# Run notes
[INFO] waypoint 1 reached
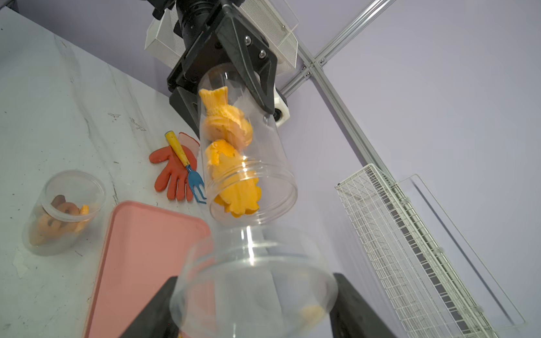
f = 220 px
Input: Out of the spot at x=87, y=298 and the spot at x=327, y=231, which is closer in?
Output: The spot at x=87, y=298.
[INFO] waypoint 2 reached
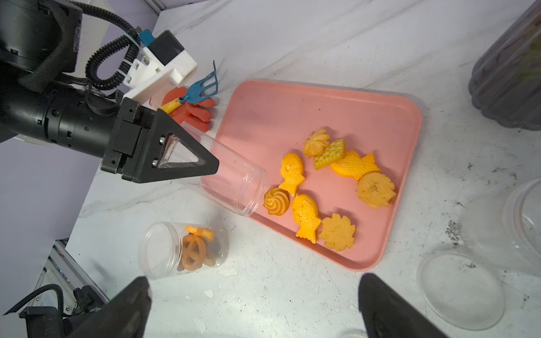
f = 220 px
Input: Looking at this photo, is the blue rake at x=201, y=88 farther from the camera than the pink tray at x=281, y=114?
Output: Yes.
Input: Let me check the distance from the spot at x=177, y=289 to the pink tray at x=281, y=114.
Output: 0.343 m.
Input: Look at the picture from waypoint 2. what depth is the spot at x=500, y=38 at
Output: 0.238 m.
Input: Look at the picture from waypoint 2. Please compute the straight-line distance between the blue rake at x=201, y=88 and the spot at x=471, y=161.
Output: 0.454 m.
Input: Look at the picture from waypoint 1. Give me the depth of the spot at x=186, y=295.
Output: 0.073 m.
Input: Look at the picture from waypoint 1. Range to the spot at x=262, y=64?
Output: 0.205 m.
